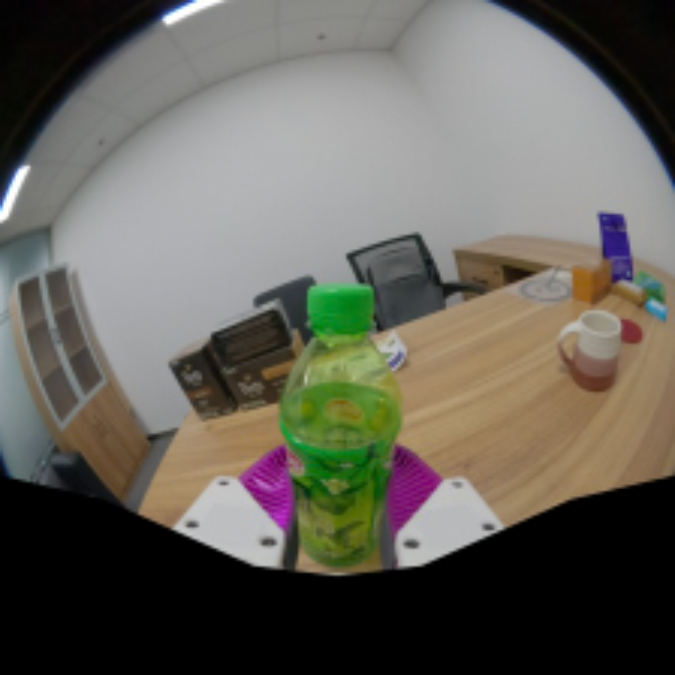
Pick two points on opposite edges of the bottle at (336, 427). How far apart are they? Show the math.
True span ~ 4.5 cm
Opposite edges: (281, 427), (399, 427)
Span in the image = 399 - 281 = 118 px
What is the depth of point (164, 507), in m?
0.263
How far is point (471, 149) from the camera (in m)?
1.191
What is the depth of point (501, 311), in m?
0.487
